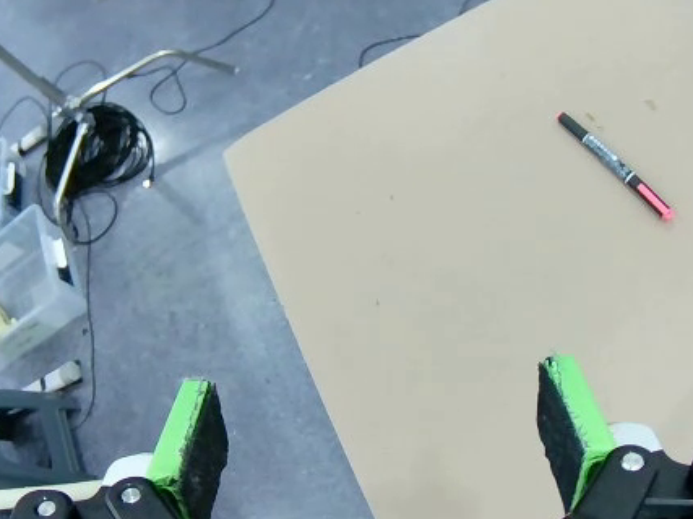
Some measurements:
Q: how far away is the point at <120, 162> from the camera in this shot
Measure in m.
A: 1.797 m.
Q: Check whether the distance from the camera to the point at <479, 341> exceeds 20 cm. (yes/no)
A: Yes.
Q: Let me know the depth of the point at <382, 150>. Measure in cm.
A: 53.1 cm.
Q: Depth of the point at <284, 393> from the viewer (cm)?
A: 143.9 cm.
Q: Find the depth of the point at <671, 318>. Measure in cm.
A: 41.0 cm.
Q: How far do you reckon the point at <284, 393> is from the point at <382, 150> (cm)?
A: 102.4 cm.
